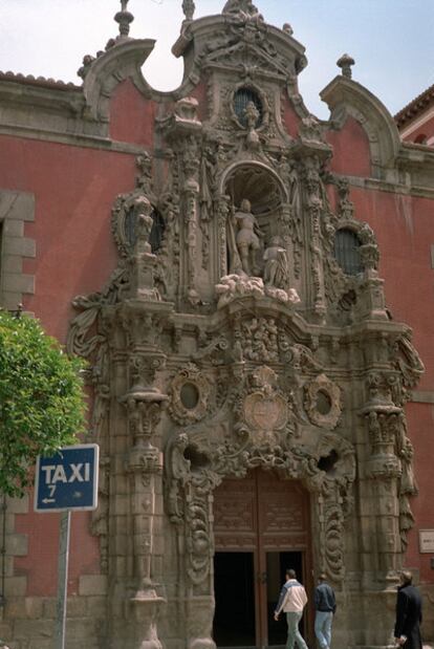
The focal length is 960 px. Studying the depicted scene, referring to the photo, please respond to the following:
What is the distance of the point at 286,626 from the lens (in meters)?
17.6

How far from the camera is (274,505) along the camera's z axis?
1816 centimetres

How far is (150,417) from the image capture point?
16.7m

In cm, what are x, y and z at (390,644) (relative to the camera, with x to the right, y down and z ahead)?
(318, 585, 1755)

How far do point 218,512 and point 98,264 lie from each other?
16.6 feet

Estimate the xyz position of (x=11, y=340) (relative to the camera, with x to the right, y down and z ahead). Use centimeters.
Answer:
(-253, 19, 1179)

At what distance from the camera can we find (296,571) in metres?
18.0

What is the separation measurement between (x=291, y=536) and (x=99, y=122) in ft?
28.5

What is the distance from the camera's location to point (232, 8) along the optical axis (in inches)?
792

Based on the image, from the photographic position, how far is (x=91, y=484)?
8508 millimetres

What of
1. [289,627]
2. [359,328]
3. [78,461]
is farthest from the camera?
[359,328]

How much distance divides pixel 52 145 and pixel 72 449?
10.2m

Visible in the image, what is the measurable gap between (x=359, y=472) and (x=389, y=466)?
0.69 meters

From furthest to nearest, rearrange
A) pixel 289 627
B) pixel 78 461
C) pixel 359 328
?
pixel 359 328
pixel 289 627
pixel 78 461

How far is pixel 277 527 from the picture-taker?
59.2ft

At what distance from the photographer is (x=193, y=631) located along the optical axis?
53.7ft

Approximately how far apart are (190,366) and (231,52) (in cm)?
672

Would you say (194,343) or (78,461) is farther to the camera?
(194,343)

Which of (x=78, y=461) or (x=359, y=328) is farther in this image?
(x=359, y=328)

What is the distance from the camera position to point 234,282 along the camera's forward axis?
59.4 ft

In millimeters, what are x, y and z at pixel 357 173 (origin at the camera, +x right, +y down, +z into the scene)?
(3028, -3242, 20578)

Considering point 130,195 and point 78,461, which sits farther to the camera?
point 130,195

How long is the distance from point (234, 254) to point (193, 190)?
4.85 ft
